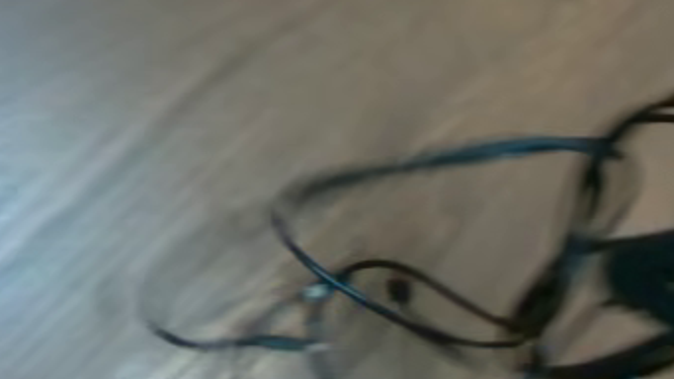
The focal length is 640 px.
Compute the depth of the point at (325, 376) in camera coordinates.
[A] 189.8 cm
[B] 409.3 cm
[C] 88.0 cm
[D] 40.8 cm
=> D
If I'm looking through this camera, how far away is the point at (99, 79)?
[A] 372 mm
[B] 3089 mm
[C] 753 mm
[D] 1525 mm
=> A
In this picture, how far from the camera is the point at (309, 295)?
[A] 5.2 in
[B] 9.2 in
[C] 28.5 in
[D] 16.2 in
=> D
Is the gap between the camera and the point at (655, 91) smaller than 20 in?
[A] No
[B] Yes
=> A
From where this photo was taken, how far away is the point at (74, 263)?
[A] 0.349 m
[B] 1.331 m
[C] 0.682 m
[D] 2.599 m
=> A
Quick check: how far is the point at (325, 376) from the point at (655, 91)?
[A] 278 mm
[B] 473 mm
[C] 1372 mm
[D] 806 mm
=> B
